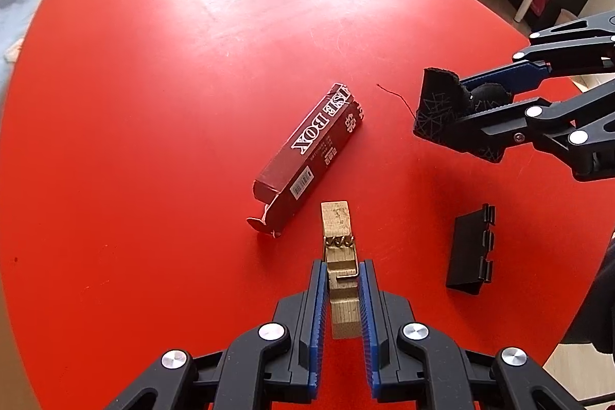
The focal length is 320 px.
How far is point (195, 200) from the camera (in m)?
0.151
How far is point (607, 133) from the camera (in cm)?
8.2
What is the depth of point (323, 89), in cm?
20.0
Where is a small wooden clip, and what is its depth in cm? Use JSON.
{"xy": [337, 223], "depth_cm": 13.5}
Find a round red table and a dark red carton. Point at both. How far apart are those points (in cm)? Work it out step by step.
Round red table: pixel (159, 76), depth ~ 18.9 cm
Dark red carton: pixel (311, 153), depth ~ 15.5 cm
Gap in the image plane ~ 13.3 cm
Depth gap = 18.9 - 15.5 = 3.4 cm
Distance = sqrt(gap in the image plane**2 + depth gap**2) = sqrt(13.3**2 + 3.4**2) = 13.7 cm
